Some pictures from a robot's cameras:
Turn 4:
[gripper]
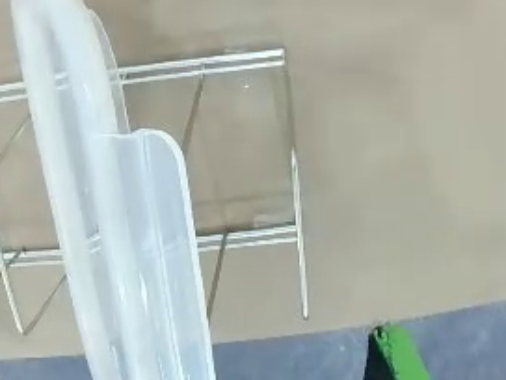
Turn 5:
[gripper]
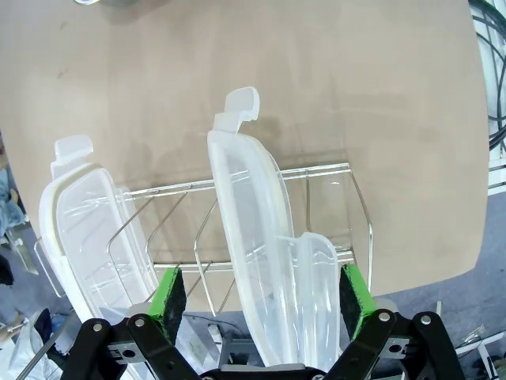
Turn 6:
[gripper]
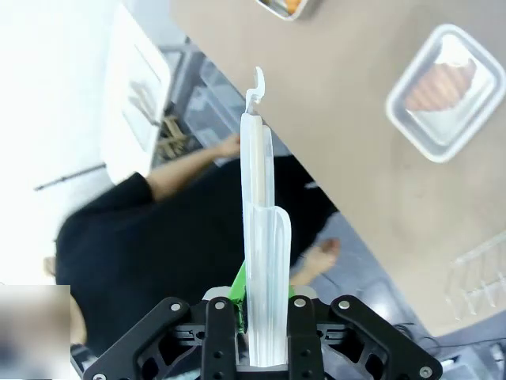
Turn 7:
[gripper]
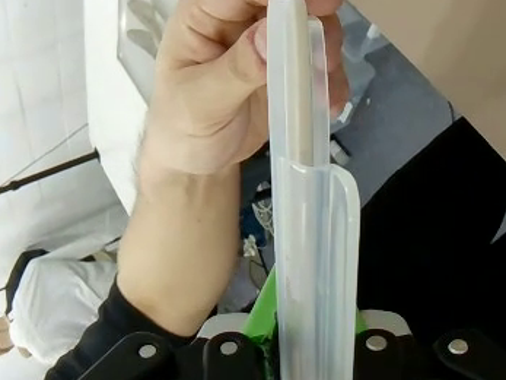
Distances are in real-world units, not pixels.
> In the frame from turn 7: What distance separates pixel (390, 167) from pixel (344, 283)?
about 203.2 centimeters
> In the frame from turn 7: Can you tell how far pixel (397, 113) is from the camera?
about 191.7 centimeters
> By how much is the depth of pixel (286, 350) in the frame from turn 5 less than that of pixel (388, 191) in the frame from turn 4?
20.6 centimeters
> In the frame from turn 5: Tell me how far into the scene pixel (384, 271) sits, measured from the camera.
about 27.7 centimeters
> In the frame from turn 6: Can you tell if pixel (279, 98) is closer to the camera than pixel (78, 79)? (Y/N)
Y
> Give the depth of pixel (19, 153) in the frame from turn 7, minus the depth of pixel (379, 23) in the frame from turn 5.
240.0 centimeters
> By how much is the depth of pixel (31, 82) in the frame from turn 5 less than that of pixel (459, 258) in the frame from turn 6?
17.0 centimeters
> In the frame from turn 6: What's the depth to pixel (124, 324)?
about 47.8 centimeters
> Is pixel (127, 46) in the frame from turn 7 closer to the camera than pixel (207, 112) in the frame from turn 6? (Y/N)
Y
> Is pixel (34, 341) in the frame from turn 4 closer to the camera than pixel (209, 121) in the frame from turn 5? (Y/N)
N
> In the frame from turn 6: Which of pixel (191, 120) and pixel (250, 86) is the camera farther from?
pixel (191, 120)
